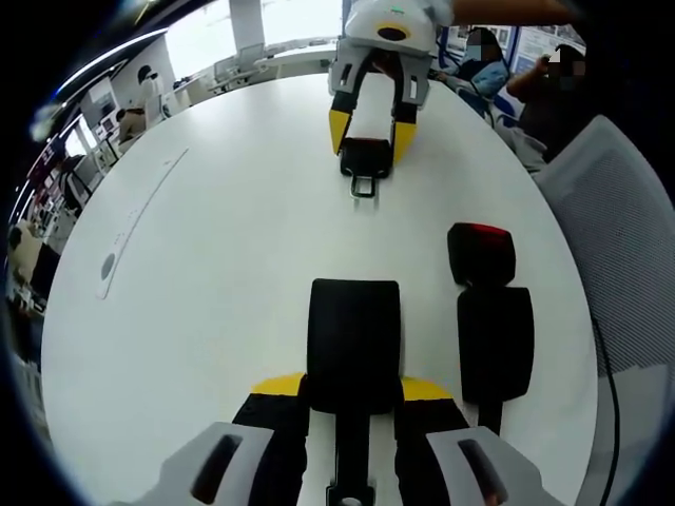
Input: Tell me the distance between the camera and the spot at pixel x=276, y=354. Give it in cm. Round it.
Output: 14cm
Input: At what distance from the camera does the spot at pixel x=397, y=216 appear (cm)? Round it.
Output: 19cm
Input: The spot at pixel x=397, y=216 to the spot at pixel x=192, y=232, how far (cm)? Round it.
Output: 20cm
Input: For the log: distance between the spot at pixel x=354, y=238 and the spot at pixel x=458, y=155 (cm)? Round it.
Output: 20cm
Input: Estimate how far from the lens the spot at pixel x=192, y=232 is. Give it in cm. Round it.
Output: 19cm
Input: Checking: how far is the spot at pixel x=354, y=238 from my camera right now (cm)? Round it.
Output: 18cm
